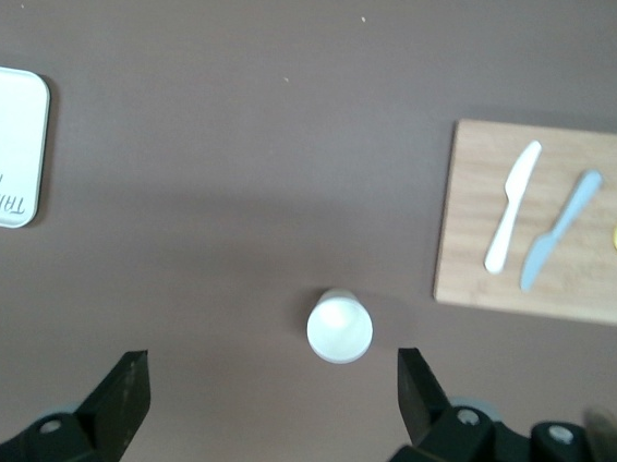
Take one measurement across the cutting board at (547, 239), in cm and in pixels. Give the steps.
Actual size ~ 24.2 cm
Edges: (540, 314), (559, 128)
Size in the image = sqrt((559 - 540)**2 + (314 - 128)**2) = 187 px
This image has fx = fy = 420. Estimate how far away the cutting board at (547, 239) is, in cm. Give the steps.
Depth = focal length * actual size / size in the image = 420 * 24.2 / 187 = 54.4 cm
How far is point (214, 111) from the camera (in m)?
0.57
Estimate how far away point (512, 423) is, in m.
0.57
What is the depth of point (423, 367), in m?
0.13
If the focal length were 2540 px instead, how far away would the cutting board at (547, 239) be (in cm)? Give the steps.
Depth = focal length * actual size / size in the image = 2540 * 24.2 / 187 = 328.7 cm
